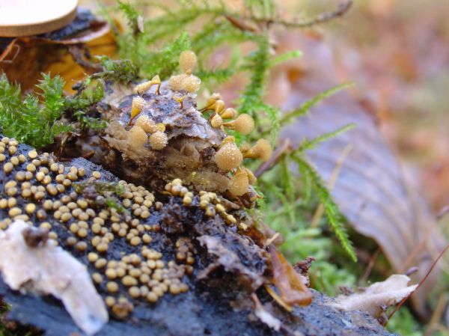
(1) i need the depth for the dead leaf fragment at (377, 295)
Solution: The estimated depth of the dead leaf fragment at (377, 295) from the camera is 7.4 cm.
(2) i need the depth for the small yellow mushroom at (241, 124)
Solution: The estimated depth of the small yellow mushroom at (241, 124) from the camera is 7.3 cm.
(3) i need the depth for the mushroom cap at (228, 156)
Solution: The estimated depth of the mushroom cap at (228, 156) from the camera is 6.7 cm.
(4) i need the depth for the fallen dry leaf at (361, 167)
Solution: The estimated depth of the fallen dry leaf at (361, 167) from the camera is 11.5 cm.
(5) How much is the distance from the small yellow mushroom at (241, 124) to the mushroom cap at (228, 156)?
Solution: The distance separating the small yellow mushroom at (241, 124) and the mushroom cap at (228, 156) is roughly 0.7 cm.
